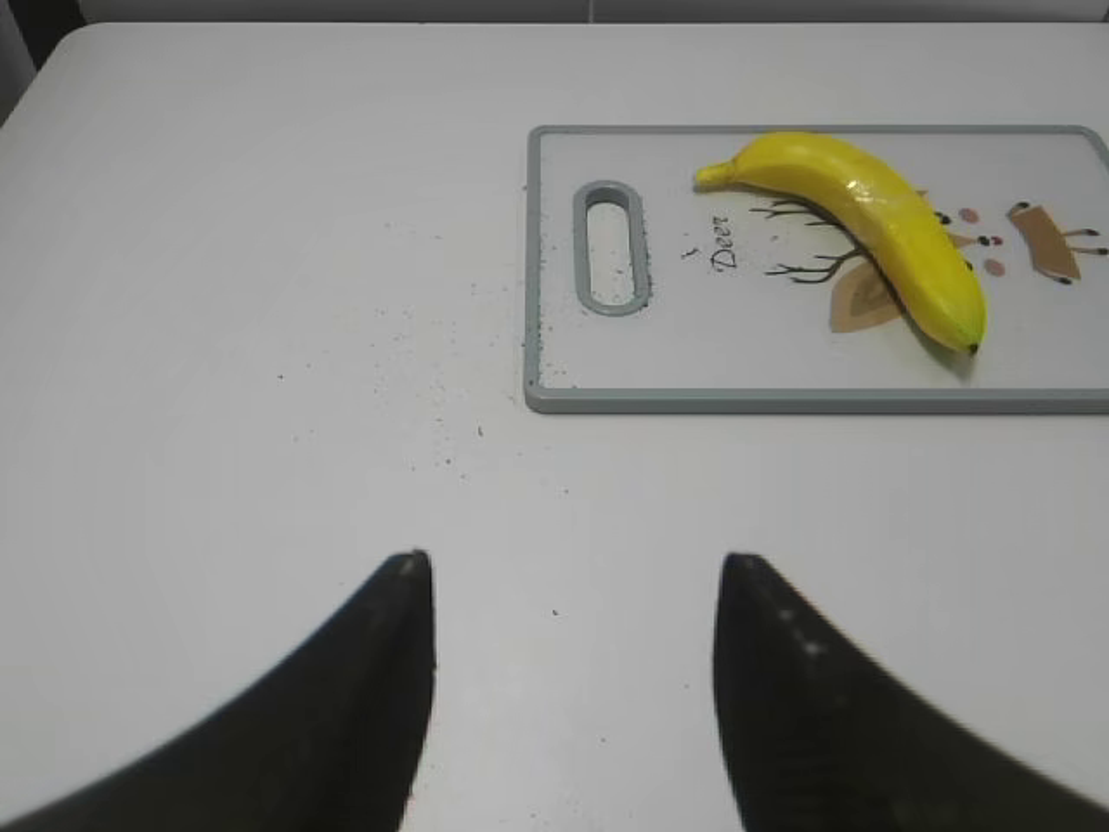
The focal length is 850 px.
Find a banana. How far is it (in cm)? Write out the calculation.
Location: (818, 169)
Edge pixels: (747, 148), (983, 298)
Size in the image = √((983 − 747)² + (298 − 148)²) = 280 px
Physical size ≈ 15.9 cm
Distance from the camera = focal length × physical size ÷ size in the image = 850 × 15.9 ÷ 280 = 48.3 cm
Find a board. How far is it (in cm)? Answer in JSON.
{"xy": [752, 311], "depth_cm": 44.7}
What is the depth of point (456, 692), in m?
0.329
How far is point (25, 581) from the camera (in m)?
0.360
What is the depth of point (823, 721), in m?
0.078
